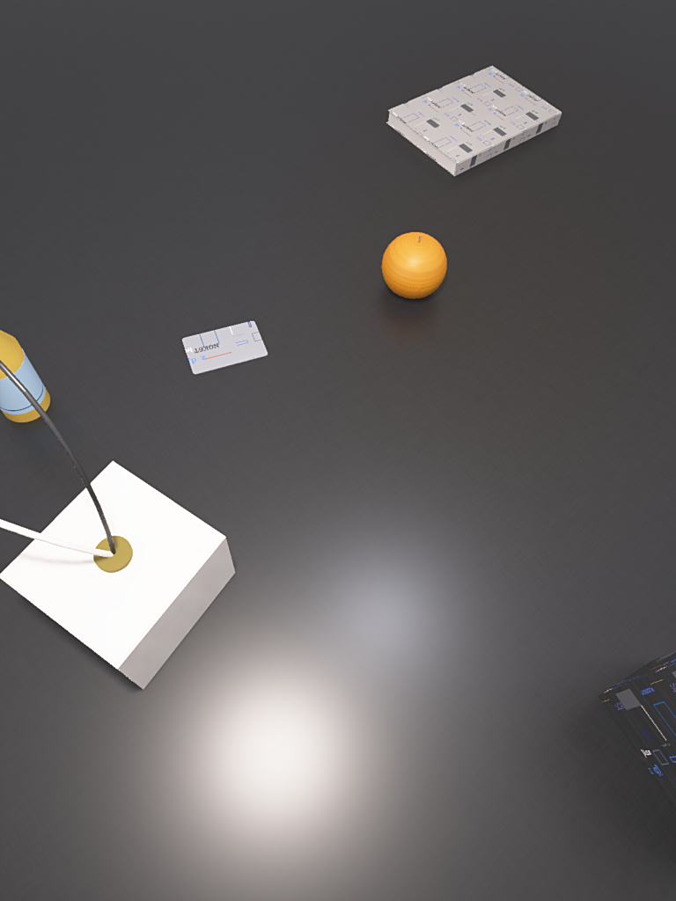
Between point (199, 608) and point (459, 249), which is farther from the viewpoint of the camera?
point (459, 249)

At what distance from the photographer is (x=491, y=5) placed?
1.137 m

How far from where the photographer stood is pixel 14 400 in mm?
617

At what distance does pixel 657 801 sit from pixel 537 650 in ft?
0.463

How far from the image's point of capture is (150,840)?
0.472 meters

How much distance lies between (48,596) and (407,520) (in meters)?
0.323

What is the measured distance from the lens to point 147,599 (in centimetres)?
47.3

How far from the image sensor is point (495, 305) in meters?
0.766

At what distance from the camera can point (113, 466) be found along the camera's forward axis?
0.528 metres

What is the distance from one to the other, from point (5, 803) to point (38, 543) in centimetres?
19.9

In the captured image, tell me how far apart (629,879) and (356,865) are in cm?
20.8

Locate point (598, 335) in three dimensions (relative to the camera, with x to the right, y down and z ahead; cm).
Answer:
(31.2, -13.8, 75.0)

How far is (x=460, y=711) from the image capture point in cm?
52.9

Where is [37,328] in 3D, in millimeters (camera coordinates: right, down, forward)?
(-342, -139, 712)

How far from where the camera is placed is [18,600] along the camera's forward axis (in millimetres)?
557

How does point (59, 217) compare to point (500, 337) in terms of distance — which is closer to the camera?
point (500, 337)

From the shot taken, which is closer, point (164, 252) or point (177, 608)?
point (177, 608)

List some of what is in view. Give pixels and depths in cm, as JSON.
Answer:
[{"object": "card", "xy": [224, 347], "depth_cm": 71.1}]
